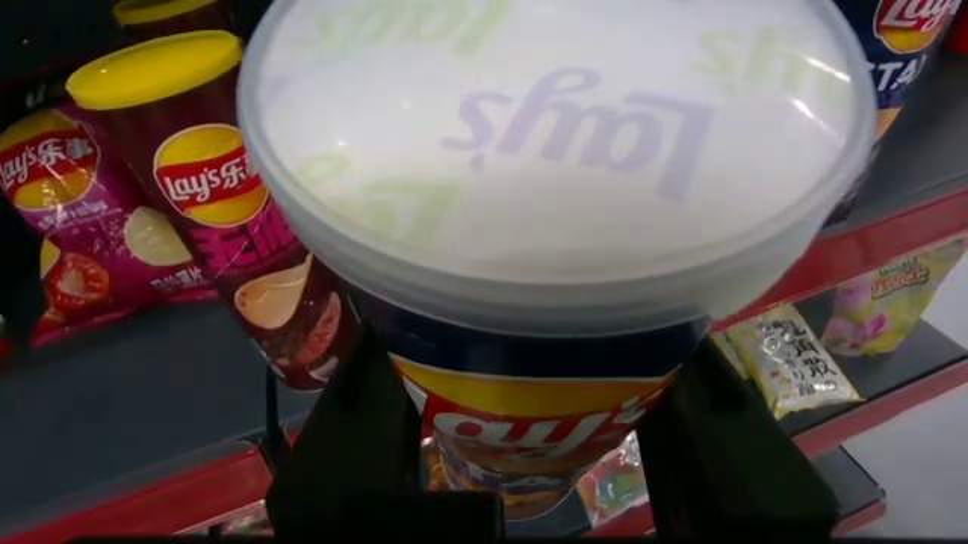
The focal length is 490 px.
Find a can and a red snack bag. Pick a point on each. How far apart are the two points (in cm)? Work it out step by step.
Can: pixel (156, 89), depth ~ 18.7 cm
Red snack bag: pixel (118, 266), depth ~ 38.0 cm
Offset across the image ~ 17.3 cm
Depth offset = 38.0 - 18.7 = 19.3 cm
Distance = sqrt(offset across the image**2 + depth offset**2) = sqrt(17.3**2 + 19.3**2) = 25.9 cm
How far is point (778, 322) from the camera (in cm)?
78.5
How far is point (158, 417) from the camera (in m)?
0.329
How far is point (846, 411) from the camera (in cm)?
69.9
